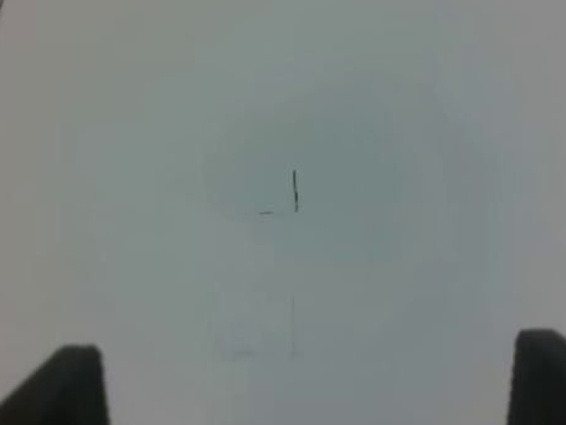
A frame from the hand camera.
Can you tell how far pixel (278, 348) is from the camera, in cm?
~38.3 centimetres

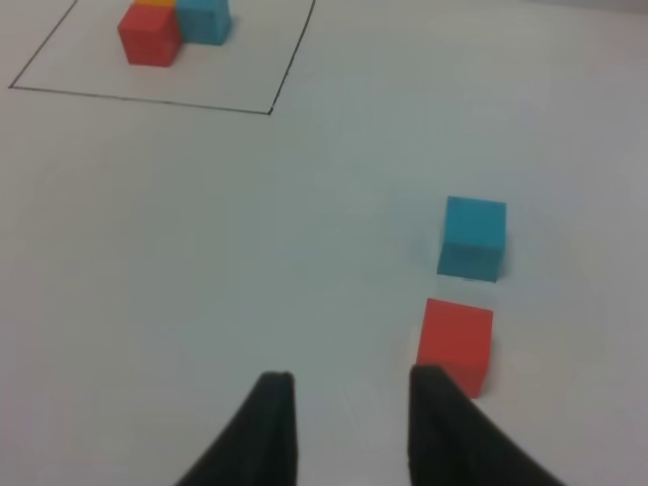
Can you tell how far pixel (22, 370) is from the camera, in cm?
~39.0 centimetres

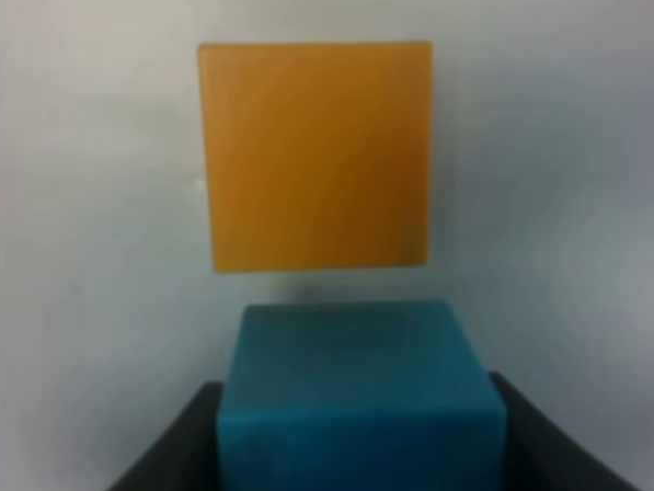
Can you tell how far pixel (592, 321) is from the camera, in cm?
~16.3 centimetres

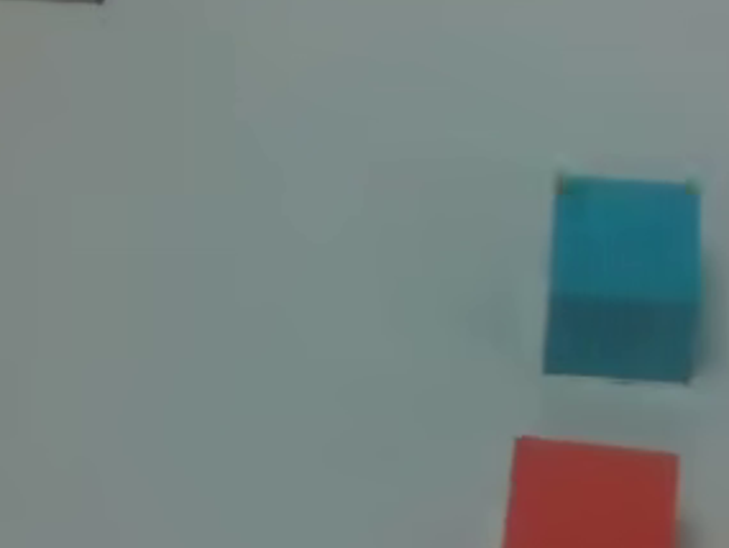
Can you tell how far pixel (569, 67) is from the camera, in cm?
~50.9 centimetres

